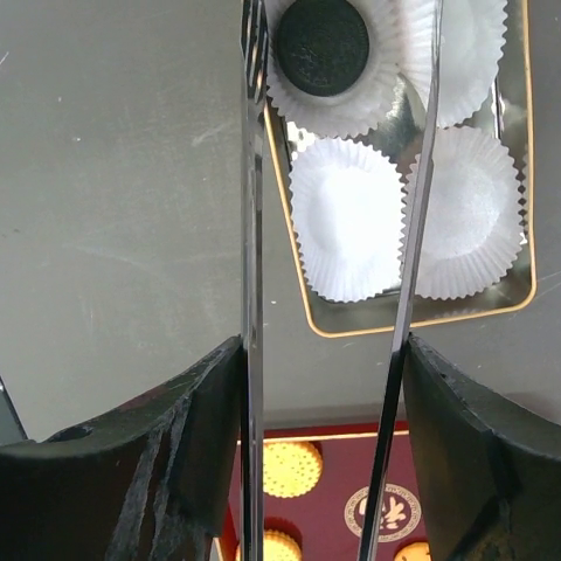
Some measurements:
Question: Which way should the gripper move sideways to line up with the orange cookie at x=292, y=468, left or right?
Answer: left

Question: Sideways direction to move the gripper toward the gold-rimmed tin at x=526, y=175?
Answer: right

Question: Seen from the wrist camera, is moving the black-brown cookie at x=323, y=47 toward the gold-rimmed tin at x=526, y=175 a move to the right or to the left?
Answer: right

Question: Down or up in the picture: which way must the black-brown cookie at x=323, y=47 go to end up at the gold-rimmed tin at x=526, y=175?
Answer: down

Question: Moving the orange cookie at x=292, y=468 toward the black-brown cookie at x=323, y=47: up or down, as seen in the picture?
Answer: up

